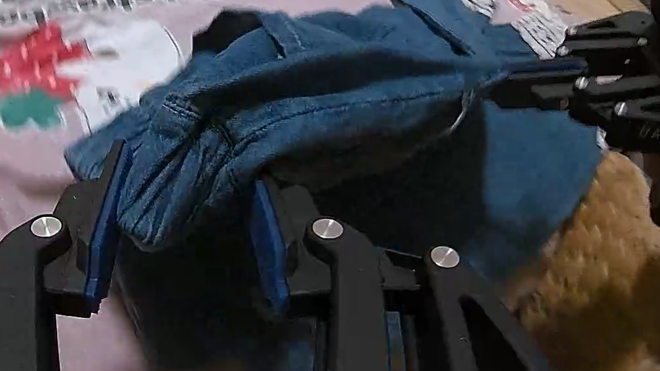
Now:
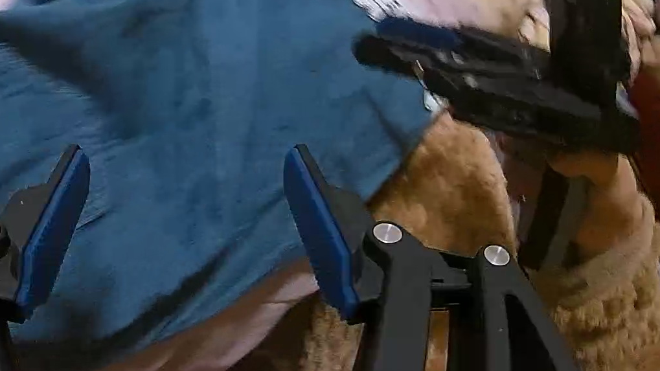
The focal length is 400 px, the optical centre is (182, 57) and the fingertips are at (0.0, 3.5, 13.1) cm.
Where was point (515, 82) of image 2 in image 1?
[654, 100]
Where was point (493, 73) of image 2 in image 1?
[635, 93]
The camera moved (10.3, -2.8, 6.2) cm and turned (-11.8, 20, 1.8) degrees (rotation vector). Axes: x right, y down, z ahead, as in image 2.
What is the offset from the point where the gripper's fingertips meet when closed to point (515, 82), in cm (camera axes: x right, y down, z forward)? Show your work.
Match in image 1: (654, 100)
Lens distortion: too large to triangulate
Depth by eye ≈ 13.2 cm
Right of the camera ≈ 14.8 cm
Down from the camera ≈ 1.1 cm
Offset = (right, down, depth) − fingertips = (14.8, 1.1, 13.2) − (0.0, 3.5, 13.1) = (14.8, -2.4, 0.1) cm
If I closed now, would that point be between the fingertips? no
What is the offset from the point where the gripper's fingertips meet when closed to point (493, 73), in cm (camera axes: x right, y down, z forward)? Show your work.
Match in image 1: (635, 93)
Lens distortion: too large to triangulate
Depth by eye ≈ 14.3 cm
Right of the camera ≈ 14.3 cm
Down from the camera ≈ 0.8 cm
Offset = (right, down, depth) − fingertips = (14.3, 0.8, 14.3) − (0.0, 3.5, 13.1) = (14.3, -2.7, 1.2) cm
If I closed now, would that point be between the fingertips? no
